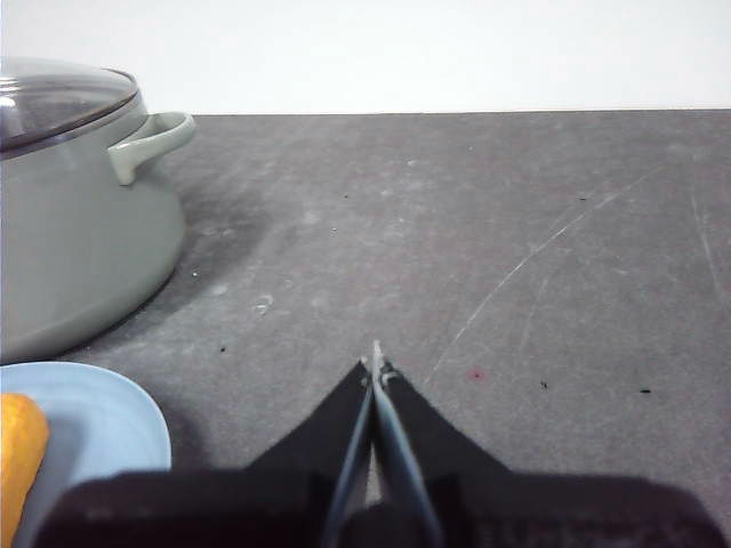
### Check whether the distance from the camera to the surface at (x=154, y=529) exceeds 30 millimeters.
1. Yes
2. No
1. Yes

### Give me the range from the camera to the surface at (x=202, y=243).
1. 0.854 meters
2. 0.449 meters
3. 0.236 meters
2. 0.449 meters

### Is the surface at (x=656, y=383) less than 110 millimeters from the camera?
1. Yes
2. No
2. No

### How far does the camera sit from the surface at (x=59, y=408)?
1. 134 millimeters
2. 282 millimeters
2. 282 millimeters

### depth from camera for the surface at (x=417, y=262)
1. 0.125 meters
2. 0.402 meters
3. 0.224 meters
2. 0.402 meters

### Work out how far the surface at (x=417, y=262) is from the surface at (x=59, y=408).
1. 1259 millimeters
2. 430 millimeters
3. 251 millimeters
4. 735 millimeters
3. 251 millimeters

